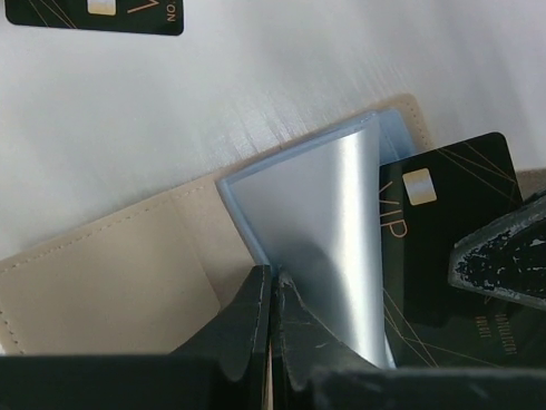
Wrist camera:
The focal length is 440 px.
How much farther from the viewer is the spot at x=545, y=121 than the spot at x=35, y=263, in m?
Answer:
The spot at x=545, y=121 sits 0.055m further back.
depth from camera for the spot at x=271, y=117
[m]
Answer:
The camera is 0.154m from the spot at x=271, y=117.
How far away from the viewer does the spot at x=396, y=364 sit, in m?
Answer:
Depth: 0.143m.
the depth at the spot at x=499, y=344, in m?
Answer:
The depth is 0.135m.
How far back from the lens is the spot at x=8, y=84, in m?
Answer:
The camera is 0.132m from the spot at x=8, y=84.
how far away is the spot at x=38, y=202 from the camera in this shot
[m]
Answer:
I'd estimate 0.133m.
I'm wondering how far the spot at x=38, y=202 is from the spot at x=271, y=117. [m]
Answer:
About 0.081m, straight-line.
